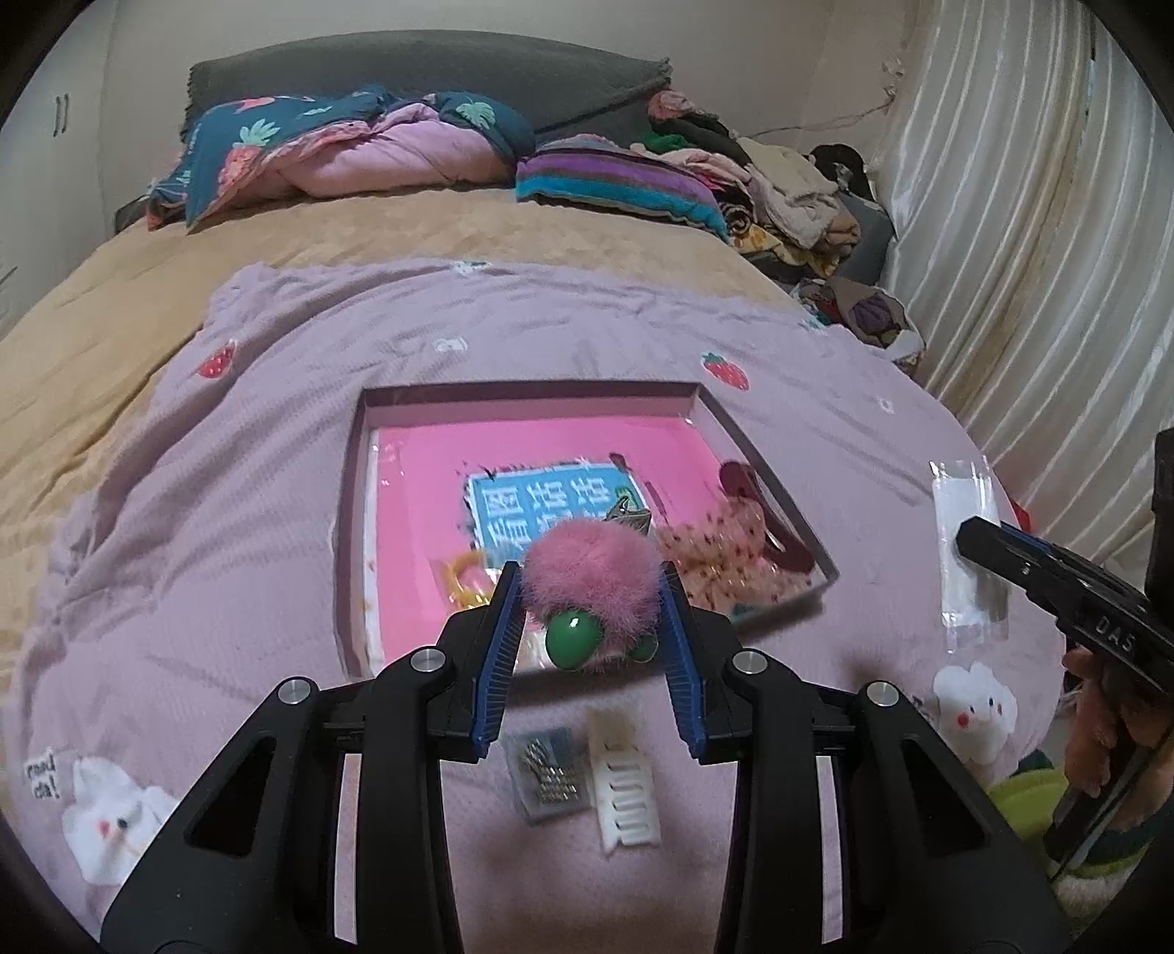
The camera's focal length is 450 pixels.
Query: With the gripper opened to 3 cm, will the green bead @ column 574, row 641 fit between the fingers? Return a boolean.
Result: True
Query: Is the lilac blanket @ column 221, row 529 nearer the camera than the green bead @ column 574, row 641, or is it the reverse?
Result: green bead
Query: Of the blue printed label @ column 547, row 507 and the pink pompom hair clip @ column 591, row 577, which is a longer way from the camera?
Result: blue printed label
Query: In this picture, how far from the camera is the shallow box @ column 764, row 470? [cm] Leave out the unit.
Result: 34.5
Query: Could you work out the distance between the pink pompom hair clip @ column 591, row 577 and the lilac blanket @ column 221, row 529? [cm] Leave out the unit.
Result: 27.7
